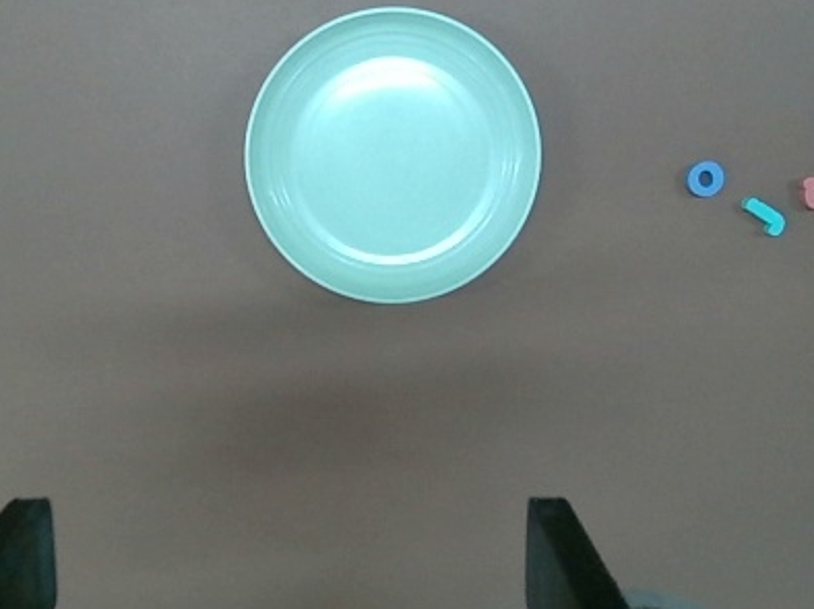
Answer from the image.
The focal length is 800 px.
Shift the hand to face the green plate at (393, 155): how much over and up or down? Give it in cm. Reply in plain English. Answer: To center the green plate at (393, 155) on the tool axis, the gripper moves 4.4 centimetres right and 6.7 centimetres up.
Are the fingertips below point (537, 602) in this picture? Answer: No.
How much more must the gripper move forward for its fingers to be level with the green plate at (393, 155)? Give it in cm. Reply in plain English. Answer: Counting only the direction the gripper points, the green plate at (393, 155) is ahead of the jaw tips by 39.9 centimetres.
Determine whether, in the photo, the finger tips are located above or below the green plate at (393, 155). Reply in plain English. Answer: In the photo, the finger tips are below the green plate at (393, 155).
